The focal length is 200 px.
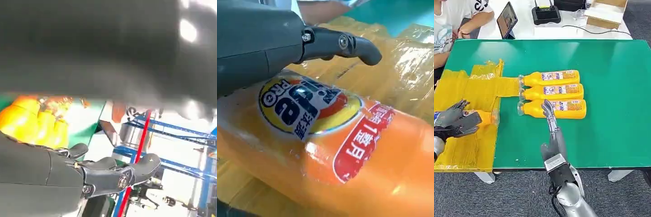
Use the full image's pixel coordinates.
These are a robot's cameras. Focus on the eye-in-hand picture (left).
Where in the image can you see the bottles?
(29,124)

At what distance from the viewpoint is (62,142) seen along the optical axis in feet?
1.77

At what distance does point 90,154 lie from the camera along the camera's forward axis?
3.179 ft

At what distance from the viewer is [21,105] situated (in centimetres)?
39.7

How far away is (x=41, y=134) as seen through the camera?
449mm
